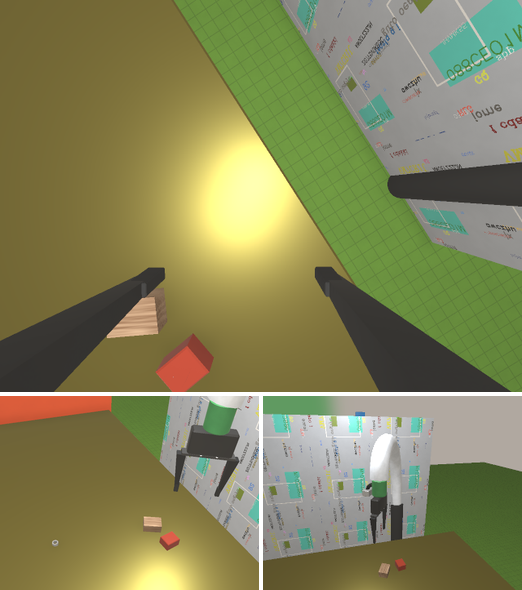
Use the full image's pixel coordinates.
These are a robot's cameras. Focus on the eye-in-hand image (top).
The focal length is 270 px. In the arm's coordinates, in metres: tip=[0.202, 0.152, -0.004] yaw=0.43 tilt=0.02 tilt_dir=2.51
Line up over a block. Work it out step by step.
Block: pixel (143, 317)
Going straight down, the gripper lands at: (248, 244)
Error right in the image ≈ -0.086 m
Error up in the image ≈ -0.056 m
Image right, in the arm's axes = (cos(yaw), sin(yaw)) = (cos(0.43), sin(0.43)) = (0.909, 0.417)
Image up, in the arm's axes = (-sin(yaw), cos(yaw)) = (-0.417, 0.909)
Move = error right × image right + error up × image up = -0.086 × (0.909, 0.417) + (-0.056) × (-0.417, 0.909) = (-0.055, -0.087) m
Target = tip + move = (0.202, 0.152) + (-0.055, -0.087) = (0.147, 0.065) m
Distance to move = √((-0.055)² + (-0.087)²) = 0.103 m
Lined up to begin with (within 0.02 m)? 0.103 ≥ 0.02, so no
